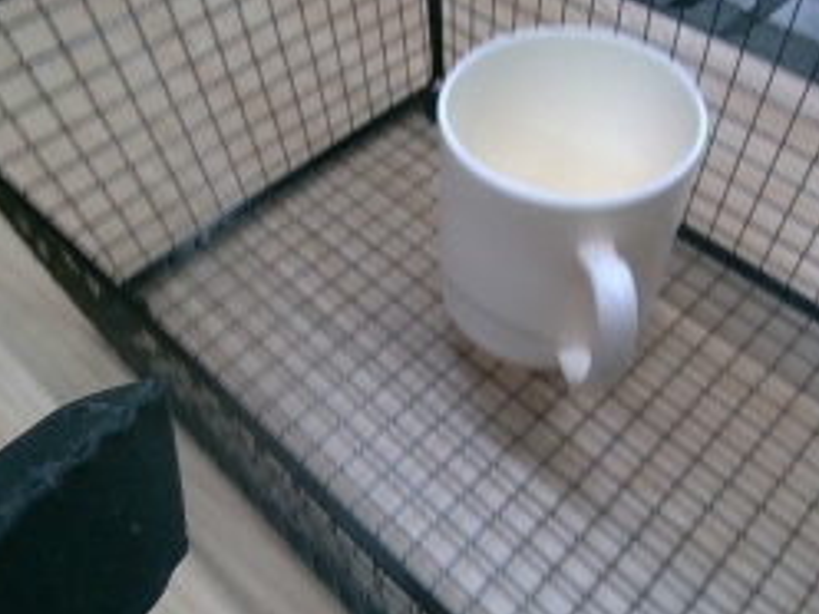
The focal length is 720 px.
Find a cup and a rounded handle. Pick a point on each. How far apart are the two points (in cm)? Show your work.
Cup: pixel (572, 107), depth ≈ 25.6 cm
Rounded handle: pixel (596, 361), depth ≈ 20.2 cm
Gap in the image plane ≈ 9.1 cm
Depth gap = 25.6 - 20.2 = 5.4 cm
Straight-line distance = sqrt(gap in the image plane^2 + depth gap^2) = sqrt(9.1^2 + 5.4^2) = 10.6 cm
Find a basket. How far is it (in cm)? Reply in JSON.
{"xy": [605, 556], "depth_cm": 23.8}
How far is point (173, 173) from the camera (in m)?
0.343
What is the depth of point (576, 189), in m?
0.278
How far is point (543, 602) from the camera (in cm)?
23.0
